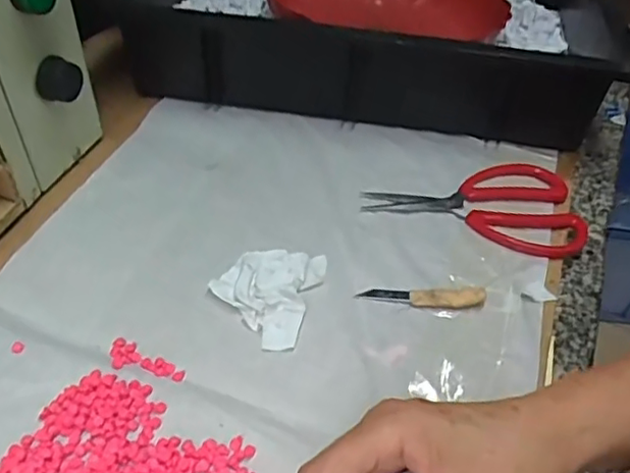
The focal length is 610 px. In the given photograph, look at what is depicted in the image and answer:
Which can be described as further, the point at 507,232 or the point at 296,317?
the point at 507,232

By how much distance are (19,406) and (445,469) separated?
241mm

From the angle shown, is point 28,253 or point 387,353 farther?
point 28,253

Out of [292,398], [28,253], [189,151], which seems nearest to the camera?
[292,398]

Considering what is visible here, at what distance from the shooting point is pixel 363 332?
393mm

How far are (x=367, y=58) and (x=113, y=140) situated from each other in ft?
0.753

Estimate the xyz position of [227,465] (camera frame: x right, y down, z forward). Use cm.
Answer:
(-4.6, 12.2, 32.5)

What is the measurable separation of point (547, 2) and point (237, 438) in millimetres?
647

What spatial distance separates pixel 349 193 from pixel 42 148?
23.7cm

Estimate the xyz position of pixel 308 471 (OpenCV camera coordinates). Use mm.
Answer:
(-3, 100, 259)

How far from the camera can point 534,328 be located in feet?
1.332

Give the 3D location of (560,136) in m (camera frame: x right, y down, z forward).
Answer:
(0.218, -0.089, 0.543)

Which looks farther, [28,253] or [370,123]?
[370,123]

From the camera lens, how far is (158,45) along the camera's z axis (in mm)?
570

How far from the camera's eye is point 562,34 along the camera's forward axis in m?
0.679

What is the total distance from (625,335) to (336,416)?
1.289 m

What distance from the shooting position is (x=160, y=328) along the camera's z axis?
39.1 cm

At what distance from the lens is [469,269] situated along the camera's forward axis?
0.436 m

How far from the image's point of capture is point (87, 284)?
420 mm

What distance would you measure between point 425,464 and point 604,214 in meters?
0.332

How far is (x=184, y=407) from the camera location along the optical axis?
35.2 centimetres

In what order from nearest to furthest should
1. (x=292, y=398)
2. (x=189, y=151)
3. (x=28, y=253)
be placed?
(x=292, y=398) → (x=28, y=253) → (x=189, y=151)

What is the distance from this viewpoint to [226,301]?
40.2 centimetres
